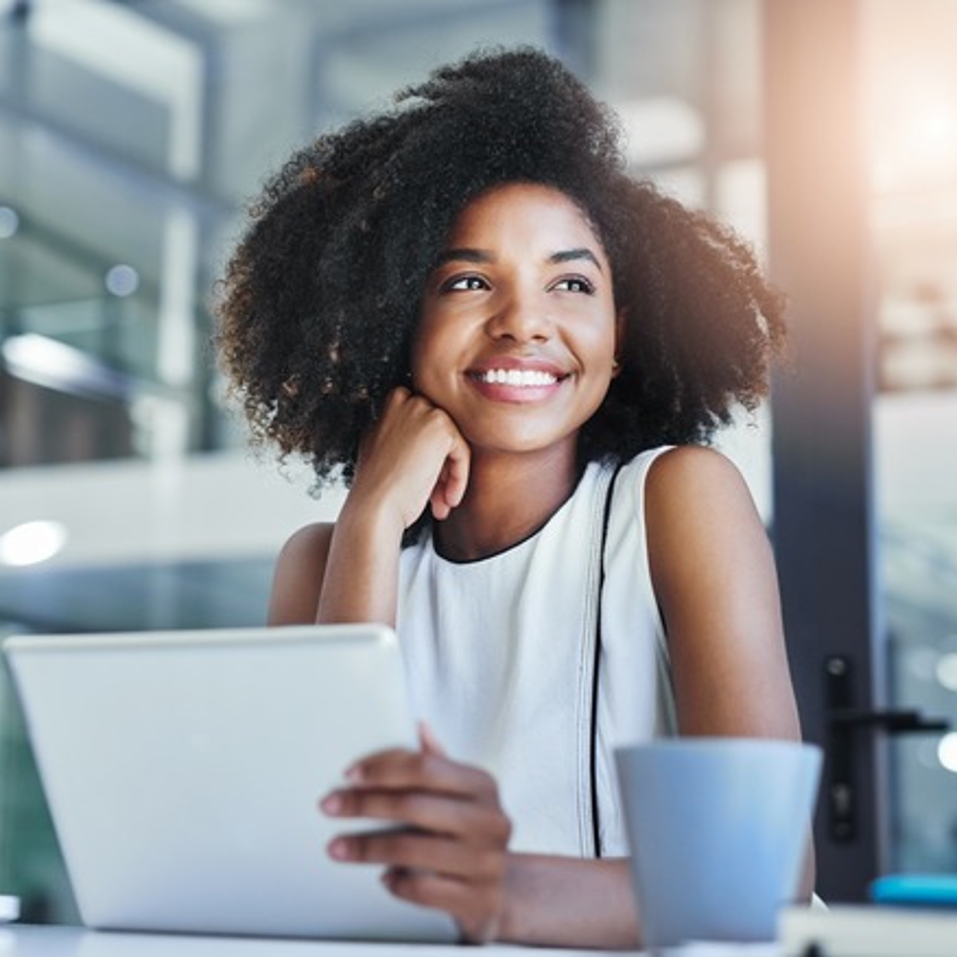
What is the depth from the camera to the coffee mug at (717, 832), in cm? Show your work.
Opposite edges: (717, 739), (717, 944)
Physical span across the view ≈ 9.7 cm
Apparent span = 944 - 739 = 205 px
Focal length ≈ 1920 px
Distance = focal length · physical span / apparent span = 1920 · 9.7 / 205 = 90.8 cm
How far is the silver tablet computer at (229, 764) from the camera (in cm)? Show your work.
Opposite edges: (5, 642), (456, 941)
Physical span across the view ≈ 29.8 cm
Apparent span = √((456 - 5)² + (941 - 642)²) = 541 px
Distance = focal length · physical span / apparent span = 1920 · 29.8 / 541 = 105.8 cm
